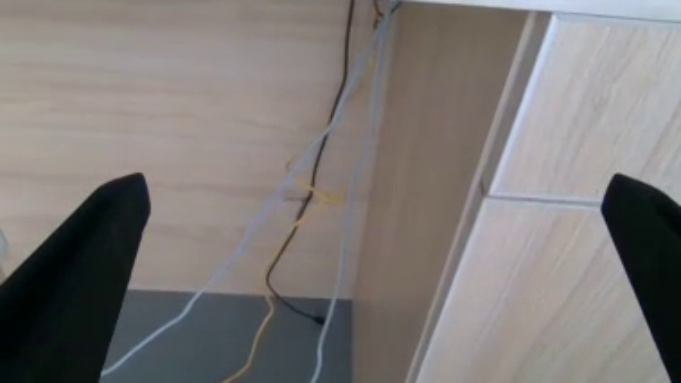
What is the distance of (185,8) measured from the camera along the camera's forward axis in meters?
0.827

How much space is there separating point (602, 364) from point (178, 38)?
26.57 inches

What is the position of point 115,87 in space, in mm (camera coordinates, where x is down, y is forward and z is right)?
(-156, 921, -337)

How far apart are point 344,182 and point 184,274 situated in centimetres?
42.6

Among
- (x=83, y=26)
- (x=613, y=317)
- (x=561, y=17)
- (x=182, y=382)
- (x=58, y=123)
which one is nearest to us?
(x=561, y=17)

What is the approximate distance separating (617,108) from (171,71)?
70.5 centimetres

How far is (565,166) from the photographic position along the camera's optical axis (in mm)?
356

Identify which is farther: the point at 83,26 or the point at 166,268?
the point at 166,268

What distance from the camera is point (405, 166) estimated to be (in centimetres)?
67.4

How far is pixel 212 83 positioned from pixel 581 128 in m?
0.668

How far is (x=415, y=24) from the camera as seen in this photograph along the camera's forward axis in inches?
26.33

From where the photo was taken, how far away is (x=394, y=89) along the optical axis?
0.804 m

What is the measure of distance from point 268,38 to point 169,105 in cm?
20.0

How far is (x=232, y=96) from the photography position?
923 millimetres

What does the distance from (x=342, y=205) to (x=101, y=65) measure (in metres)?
0.453

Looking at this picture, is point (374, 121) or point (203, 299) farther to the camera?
point (203, 299)

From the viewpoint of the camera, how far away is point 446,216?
441mm

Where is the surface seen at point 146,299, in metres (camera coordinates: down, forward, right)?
(0.229, 1.258, -0.403)

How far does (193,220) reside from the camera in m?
1.118

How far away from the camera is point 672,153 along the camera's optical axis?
34.9 centimetres

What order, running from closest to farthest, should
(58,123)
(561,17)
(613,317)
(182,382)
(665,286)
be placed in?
(665,286) < (561,17) < (613,317) < (58,123) < (182,382)

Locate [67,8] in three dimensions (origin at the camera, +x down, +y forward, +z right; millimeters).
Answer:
(-249, 833, -370)
